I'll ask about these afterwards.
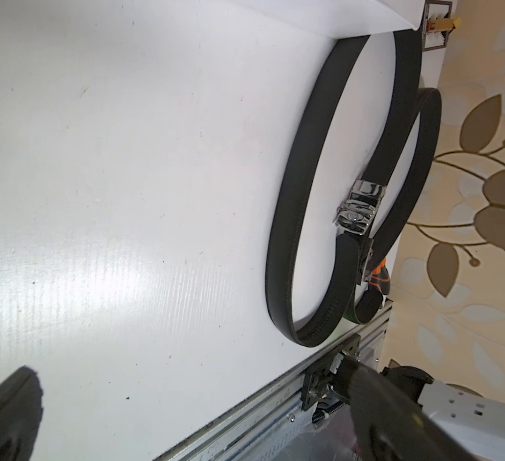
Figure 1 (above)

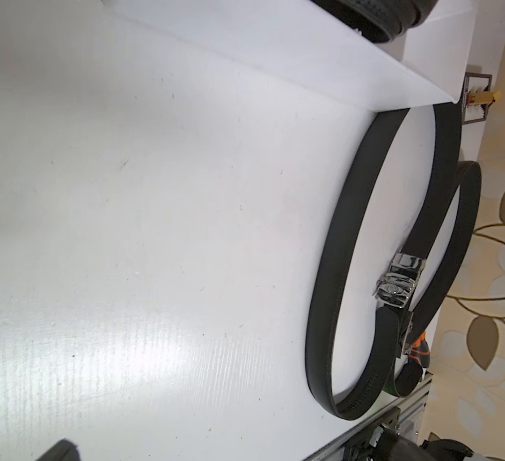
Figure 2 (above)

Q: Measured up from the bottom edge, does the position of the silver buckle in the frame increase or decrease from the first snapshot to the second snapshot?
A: decrease
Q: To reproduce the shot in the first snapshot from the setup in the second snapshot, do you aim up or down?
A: down
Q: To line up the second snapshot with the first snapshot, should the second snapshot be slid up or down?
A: up
